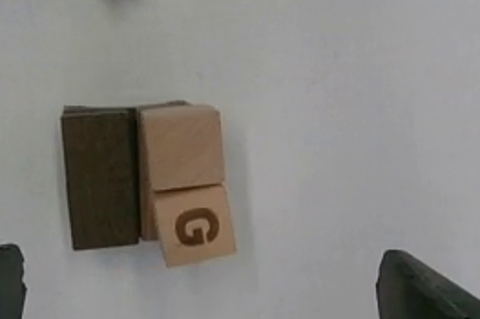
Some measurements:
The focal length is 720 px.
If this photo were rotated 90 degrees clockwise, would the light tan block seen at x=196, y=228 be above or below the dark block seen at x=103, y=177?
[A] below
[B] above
A
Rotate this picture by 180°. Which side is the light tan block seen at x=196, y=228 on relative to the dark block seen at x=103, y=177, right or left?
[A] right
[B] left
B
